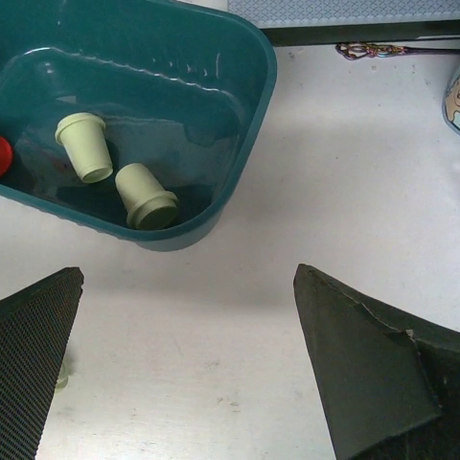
The forward offset of the dark teal rectangular plastic basket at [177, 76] from the gripper's fingertips along the gripper's axis is 20.5 centimetres.
